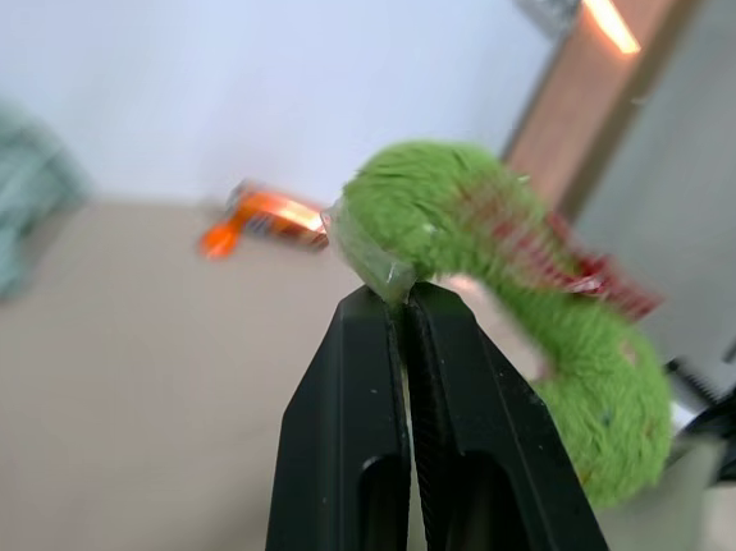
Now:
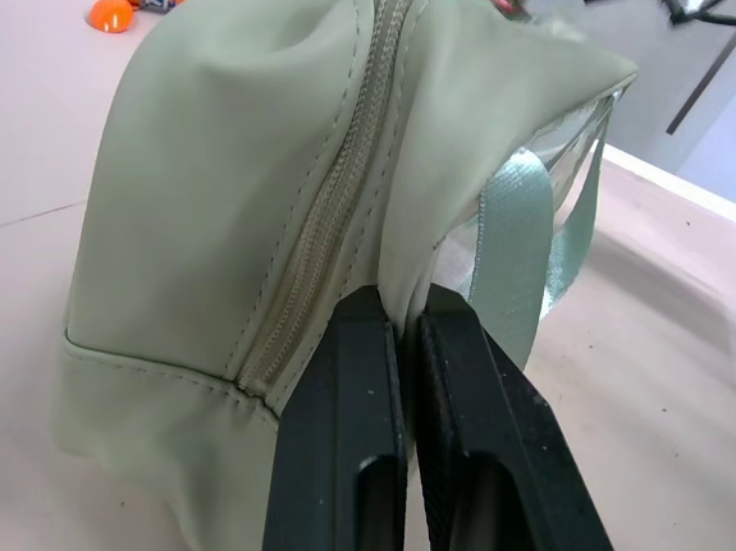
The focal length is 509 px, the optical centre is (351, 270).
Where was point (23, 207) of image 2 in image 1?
[122, 455]
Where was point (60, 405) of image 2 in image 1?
out of view
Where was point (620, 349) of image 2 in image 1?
out of view
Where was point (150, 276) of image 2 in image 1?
out of view
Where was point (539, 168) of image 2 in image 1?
out of view
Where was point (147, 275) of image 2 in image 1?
out of view
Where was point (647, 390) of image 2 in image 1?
out of view
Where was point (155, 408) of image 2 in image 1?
out of view
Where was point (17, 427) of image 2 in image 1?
out of view
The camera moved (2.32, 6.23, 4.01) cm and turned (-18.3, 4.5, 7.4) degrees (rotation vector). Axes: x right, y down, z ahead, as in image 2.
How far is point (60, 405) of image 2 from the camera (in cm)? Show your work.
In image 1: out of view, so can't triangulate
Depth by eye ≈ 13.1 cm
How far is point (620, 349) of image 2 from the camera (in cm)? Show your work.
In image 1: out of view, so can't triangulate
Depth by eye ≈ 32.1 cm
